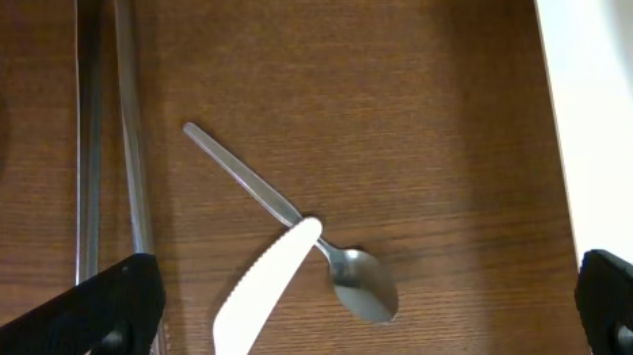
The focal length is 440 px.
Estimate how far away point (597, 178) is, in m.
0.234
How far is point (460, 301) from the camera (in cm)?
22.6
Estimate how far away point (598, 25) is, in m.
0.241
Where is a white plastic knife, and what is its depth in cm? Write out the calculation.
Position in the image: (246, 309)
Edge pixels: (242, 276), (278, 298)
Size in pixels = sqrt((278 - 242)^2 + (298 - 276)^2) = 42 px
Actual size: about 2.1 cm
Depth = focal length * actual size / size in pixels = 440 * 2.1 / 42 = 22.0 cm
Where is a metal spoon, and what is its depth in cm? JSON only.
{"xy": [366, 293], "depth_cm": 20.9}
